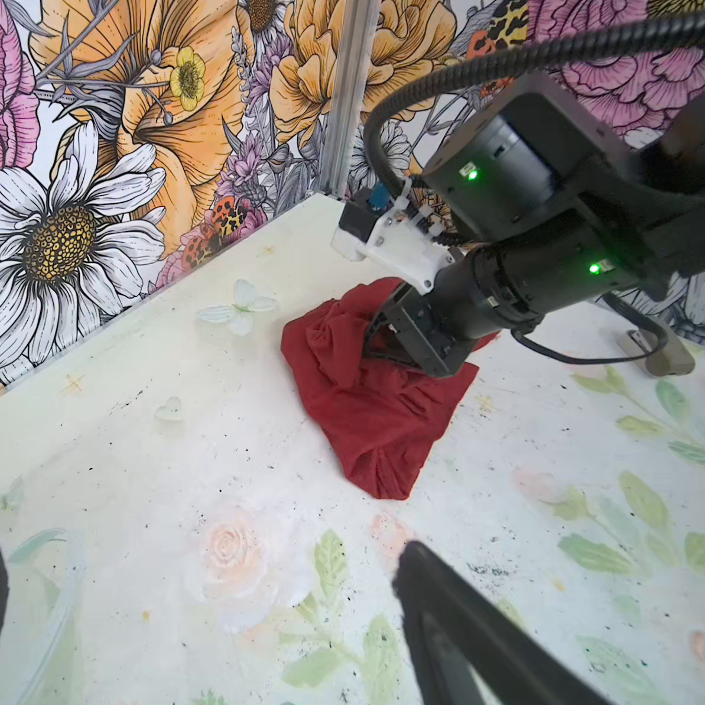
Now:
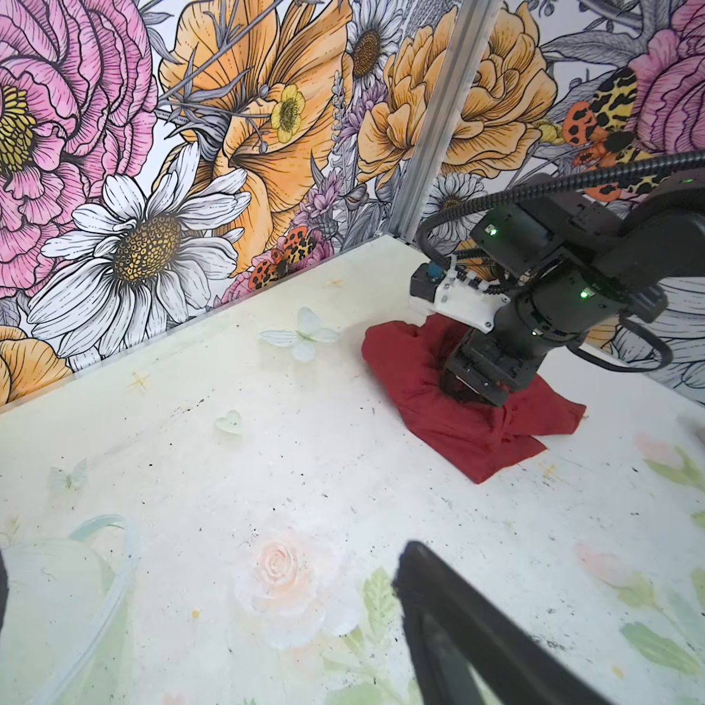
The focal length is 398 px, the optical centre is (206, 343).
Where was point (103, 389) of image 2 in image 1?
[35, 398]
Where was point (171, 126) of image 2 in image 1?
[57, 107]
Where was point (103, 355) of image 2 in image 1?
[35, 362]
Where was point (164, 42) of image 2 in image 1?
[28, 13]
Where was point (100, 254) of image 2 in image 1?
[6, 256]
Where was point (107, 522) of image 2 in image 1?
[48, 537]
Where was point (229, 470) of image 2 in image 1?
[173, 459]
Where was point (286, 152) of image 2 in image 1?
[194, 120]
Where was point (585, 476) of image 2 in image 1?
[518, 402]
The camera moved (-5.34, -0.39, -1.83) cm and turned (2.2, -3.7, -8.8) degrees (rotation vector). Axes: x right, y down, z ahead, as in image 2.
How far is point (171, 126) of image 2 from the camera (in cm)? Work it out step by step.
Match in image 1: (57, 107)
Lens distortion: small, but non-square pixels can throw off triangulation
Estimated depth: about 45.8 cm
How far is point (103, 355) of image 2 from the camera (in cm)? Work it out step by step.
Match in image 1: (35, 362)
Lens distortion: small
Corrected for the turn = (35, 362) rotated by (-2.2, 3.7, 8.8) degrees = (62, 353)
Shift in x = 62 - 103 = -41 px
Pixels from centre = 62 - 206 = -144 px
Depth = (focal length * move right - pixels from centre * move ahead) / shift = (398 * (-5.34) - (-144) * (-1.83)) / (-41) = (-2125.32 - 263.52) / (-41) = -2388.84 / (-41) = 58.3 cm
